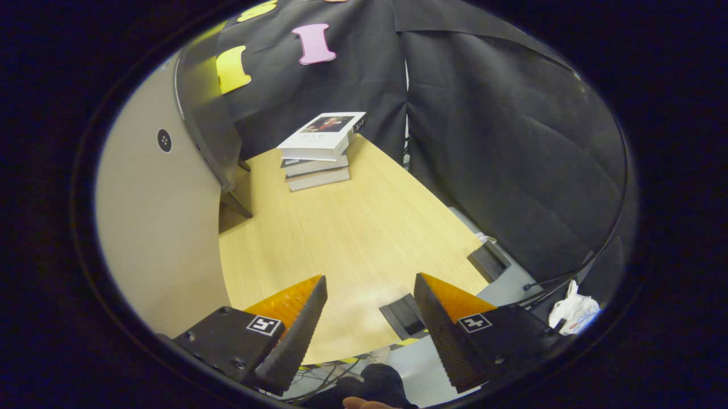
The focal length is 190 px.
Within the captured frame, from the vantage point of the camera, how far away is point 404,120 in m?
0.897

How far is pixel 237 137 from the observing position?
0.431 metres

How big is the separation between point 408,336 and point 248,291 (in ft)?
0.988

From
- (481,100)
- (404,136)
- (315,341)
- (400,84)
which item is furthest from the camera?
(404,136)

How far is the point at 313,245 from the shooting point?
333 mm

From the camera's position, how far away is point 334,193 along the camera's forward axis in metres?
0.418

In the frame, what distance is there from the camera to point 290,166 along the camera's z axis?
400mm

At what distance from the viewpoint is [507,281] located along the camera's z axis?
0.904 metres

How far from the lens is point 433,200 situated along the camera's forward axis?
1.238 feet

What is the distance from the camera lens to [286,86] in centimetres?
52.4

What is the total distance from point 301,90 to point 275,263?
0.731 metres

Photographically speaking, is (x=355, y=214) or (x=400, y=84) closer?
(x=355, y=214)

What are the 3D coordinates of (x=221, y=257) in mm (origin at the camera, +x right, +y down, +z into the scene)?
(-341, 129, 317)

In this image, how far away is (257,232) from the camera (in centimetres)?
36.1

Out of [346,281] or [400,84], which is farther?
[400,84]

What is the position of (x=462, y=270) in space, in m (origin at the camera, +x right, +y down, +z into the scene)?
(0.168, 0.122, 0.270)

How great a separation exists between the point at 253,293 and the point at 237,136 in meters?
0.520

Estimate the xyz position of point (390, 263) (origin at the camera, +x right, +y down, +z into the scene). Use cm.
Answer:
(4.2, 10.5, 29.8)

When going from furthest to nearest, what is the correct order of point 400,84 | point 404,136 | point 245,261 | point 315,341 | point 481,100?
point 404,136
point 400,84
point 481,100
point 245,261
point 315,341

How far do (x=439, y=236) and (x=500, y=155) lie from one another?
668 millimetres

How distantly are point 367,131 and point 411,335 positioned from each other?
92.9cm

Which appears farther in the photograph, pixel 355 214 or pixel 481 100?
pixel 481 100

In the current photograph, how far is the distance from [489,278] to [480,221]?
91.4cm
